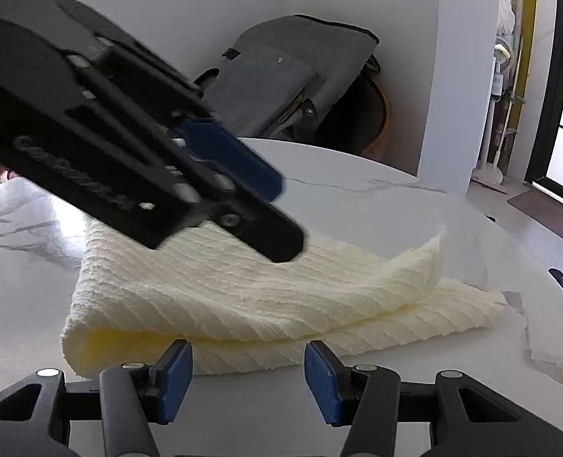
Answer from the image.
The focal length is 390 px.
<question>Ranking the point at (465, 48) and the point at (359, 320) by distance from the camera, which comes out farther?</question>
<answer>the point at (465, 48)</answer>
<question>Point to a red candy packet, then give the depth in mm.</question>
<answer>I can't find the red candy packet in this picture.</answer>
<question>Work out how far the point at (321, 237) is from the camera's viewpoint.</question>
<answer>about 268 millimetres</answer>
